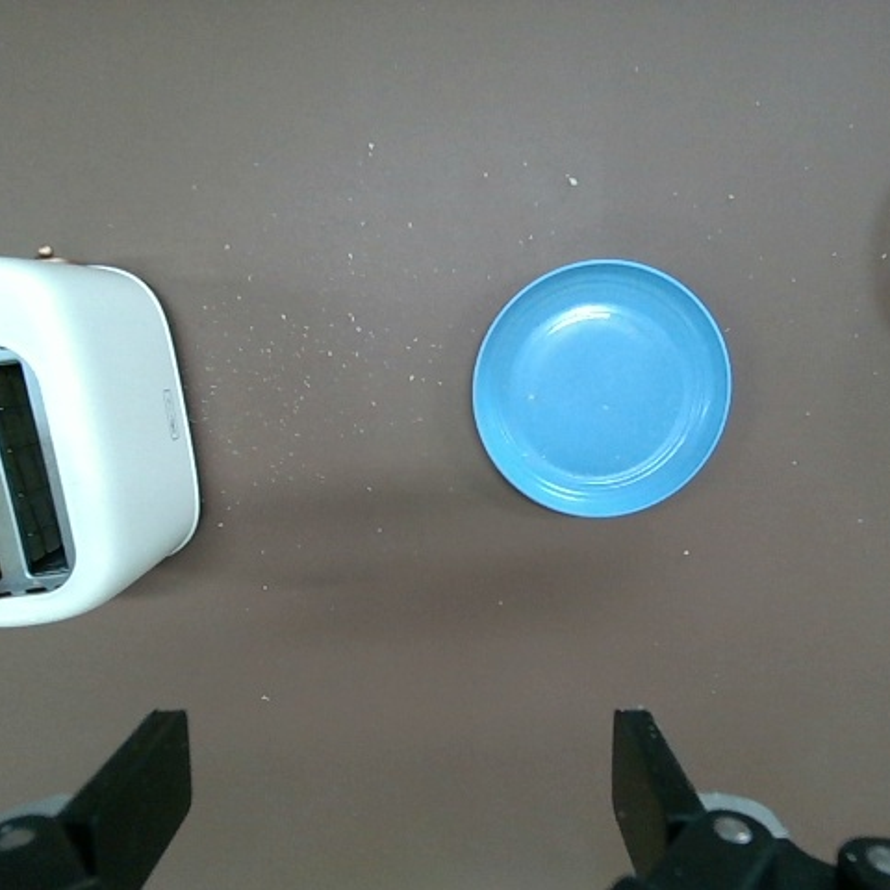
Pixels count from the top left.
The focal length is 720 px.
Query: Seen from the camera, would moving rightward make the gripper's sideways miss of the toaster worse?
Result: yes
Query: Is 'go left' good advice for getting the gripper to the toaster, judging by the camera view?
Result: yes
